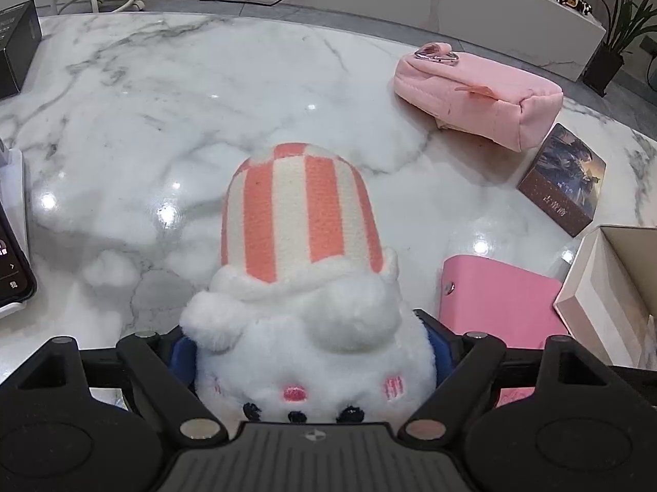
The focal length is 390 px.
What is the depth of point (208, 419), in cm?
6.4
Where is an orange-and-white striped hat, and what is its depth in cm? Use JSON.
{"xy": [296, 206], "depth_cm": 10.7}
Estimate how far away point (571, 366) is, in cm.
7.6
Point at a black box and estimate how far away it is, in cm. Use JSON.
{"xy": [1, 78], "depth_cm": 20.4}
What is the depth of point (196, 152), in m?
0.216
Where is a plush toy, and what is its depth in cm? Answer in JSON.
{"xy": [301, 329], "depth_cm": 9.3}
